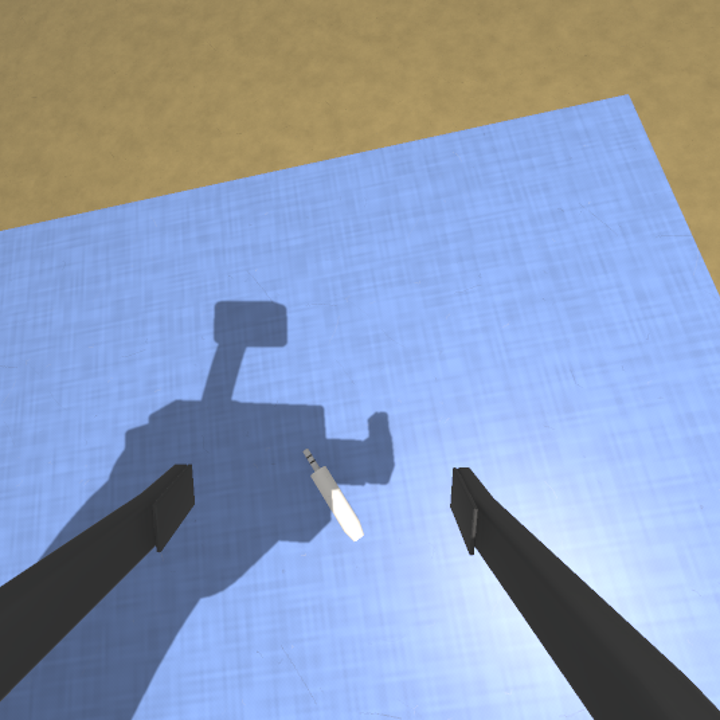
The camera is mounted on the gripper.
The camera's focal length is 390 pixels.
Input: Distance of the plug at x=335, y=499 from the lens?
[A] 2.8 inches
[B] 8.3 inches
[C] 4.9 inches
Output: [B] 8.3 inches
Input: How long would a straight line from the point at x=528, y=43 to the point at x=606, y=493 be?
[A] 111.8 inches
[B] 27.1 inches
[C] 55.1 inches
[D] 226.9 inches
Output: [C] 55.1 inches
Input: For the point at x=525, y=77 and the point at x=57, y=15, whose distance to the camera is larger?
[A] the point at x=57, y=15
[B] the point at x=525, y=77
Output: [A] the point at x=57, y=15
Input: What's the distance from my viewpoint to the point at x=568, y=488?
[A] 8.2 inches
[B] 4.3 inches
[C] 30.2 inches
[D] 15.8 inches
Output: [A] 8.2 inches
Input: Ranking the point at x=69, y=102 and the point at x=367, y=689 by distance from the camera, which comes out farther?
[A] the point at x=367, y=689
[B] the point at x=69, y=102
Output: [B] the point at x=69, y=102
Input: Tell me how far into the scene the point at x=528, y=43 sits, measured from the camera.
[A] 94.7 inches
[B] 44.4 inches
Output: [B] 44.4 inches
